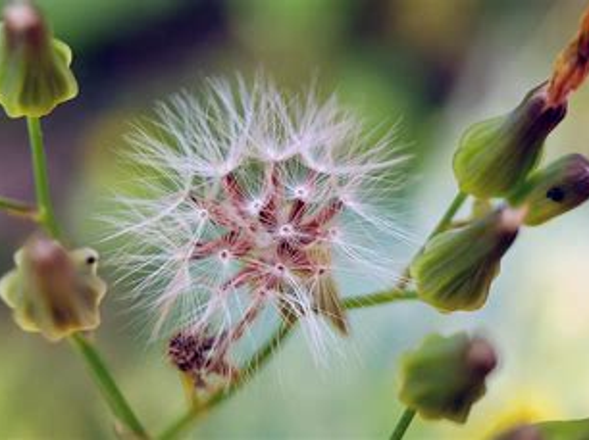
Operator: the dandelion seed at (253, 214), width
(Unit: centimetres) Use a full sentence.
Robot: The true width of the dandelion seed at (253, 214) is 1.1 cm.
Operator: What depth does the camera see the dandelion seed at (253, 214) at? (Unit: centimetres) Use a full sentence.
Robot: Relative to the camera, the dandelion seed at (253, 214) sits at a depth of 7.1 cm.
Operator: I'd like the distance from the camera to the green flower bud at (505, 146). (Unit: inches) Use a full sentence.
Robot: Measured from the camera, the green flower bud at (505, 146) is 2.8 in away.
